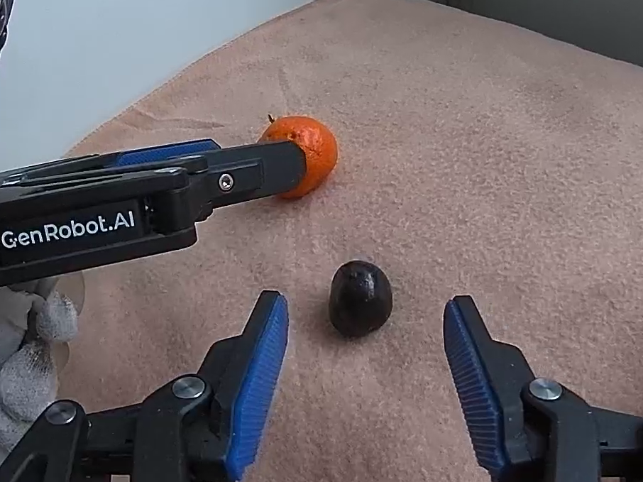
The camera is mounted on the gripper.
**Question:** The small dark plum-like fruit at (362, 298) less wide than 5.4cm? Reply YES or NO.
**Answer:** YES

